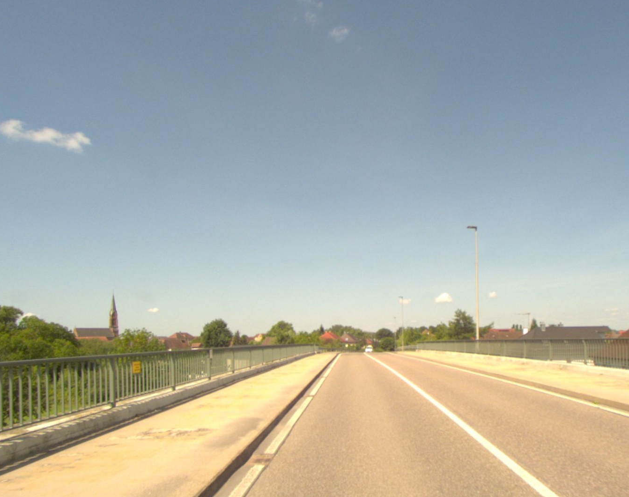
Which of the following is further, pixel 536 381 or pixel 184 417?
pixel 536 381

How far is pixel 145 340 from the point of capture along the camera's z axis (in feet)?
228

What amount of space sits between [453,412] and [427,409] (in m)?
0.68

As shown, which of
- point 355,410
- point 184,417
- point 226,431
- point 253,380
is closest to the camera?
point 226,431

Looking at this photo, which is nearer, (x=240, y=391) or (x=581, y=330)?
(x=240, y=391)

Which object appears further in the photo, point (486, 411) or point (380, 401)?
point (380, 401)

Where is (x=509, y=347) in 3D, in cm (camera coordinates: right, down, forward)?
(972, 481, 1988)

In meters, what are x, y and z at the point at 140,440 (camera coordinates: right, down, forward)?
(-2.71, 2.96, 6.48)

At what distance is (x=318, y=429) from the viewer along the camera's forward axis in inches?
292

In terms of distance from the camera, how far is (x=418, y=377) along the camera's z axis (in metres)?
15.8

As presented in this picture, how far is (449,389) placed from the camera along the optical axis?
39.7 ft

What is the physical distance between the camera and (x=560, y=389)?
9865mm

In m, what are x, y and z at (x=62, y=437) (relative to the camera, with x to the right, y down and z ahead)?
(-3.46, 2.58, 5.83)

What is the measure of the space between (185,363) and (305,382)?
5012mm

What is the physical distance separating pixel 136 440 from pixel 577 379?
479 inches

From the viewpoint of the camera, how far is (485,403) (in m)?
9.19

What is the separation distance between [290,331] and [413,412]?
6070cm

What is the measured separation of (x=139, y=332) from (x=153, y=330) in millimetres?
2800

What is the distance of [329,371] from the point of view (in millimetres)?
20281

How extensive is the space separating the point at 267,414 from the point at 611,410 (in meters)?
6.83

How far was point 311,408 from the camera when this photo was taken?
9697 millimetres

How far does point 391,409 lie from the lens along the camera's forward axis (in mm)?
9065

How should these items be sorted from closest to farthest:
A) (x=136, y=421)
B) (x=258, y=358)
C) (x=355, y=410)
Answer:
(x=136, y=421)
(x=355, y=410)
(x=258, y=358)
